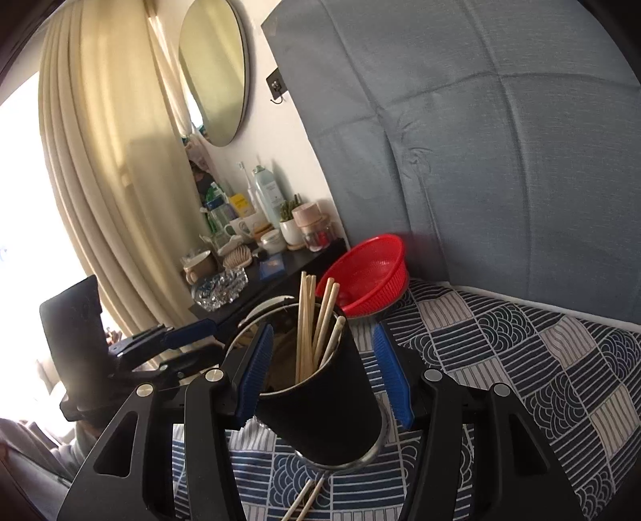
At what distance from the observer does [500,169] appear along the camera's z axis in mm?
221

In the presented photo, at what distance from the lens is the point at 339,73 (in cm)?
30.5

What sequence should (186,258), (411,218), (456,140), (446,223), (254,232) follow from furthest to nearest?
(186,258), (254,232), (411,218), (446,223), (456,140)

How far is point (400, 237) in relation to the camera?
42.2 cm

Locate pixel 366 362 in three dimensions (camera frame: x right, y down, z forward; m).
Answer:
(0.064, 0.132, 0.319)

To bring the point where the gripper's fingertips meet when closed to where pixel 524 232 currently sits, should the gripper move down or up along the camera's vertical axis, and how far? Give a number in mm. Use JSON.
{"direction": "up", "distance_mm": 81}

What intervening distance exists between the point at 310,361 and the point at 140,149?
3.398 feet

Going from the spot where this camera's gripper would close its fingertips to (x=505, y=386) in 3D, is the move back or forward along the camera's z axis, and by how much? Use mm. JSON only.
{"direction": "back", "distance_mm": 70}

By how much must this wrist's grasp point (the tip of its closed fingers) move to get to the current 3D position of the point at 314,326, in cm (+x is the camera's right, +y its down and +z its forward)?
(-0.5, 1.3, 7.2)

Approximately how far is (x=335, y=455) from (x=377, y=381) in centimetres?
12.3

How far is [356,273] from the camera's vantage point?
47.8cm

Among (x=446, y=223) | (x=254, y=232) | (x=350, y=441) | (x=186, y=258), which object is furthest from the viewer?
(x=186, y=258)

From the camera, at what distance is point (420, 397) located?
6.7 centimetres

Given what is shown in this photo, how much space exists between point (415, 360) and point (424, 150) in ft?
1.000

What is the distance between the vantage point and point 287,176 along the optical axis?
59.0 centimetres

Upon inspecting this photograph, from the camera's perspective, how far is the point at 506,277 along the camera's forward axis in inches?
11.37

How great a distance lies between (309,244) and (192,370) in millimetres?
424

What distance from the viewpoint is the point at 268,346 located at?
10.8cm

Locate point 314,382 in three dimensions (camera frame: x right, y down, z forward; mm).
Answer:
(-3, 69, 136)

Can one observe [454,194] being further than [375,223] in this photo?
No

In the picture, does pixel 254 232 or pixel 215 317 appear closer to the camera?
pixel 215 317

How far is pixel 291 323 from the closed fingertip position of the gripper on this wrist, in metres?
0.098

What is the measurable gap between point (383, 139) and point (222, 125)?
1.890ft

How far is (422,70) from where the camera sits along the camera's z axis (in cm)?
21.7

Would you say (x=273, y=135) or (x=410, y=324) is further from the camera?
(x=273, y=135)

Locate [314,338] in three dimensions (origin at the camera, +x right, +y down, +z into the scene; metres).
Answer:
(-0.005, 0.059, 0.199)

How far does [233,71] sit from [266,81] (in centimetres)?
13.4
